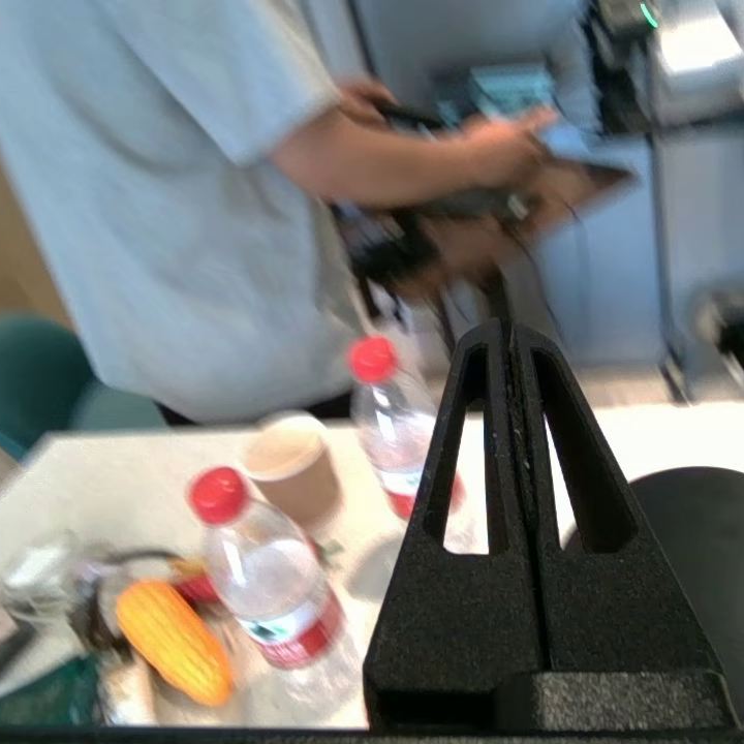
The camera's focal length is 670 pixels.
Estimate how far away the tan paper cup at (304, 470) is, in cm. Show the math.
Actual span ~ 10.5 cm
Edges: (260, 427), (341, 507)
Span in the image = sqrt((341 - 260)**2 + (507 - 427)**2) = 114 px
Depth = focal length * actual span / span in the image = 670 * 10.5 / 114 = 61.7 cm
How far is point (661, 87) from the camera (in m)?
1.39
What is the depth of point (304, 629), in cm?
44.4
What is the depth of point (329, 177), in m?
0.69
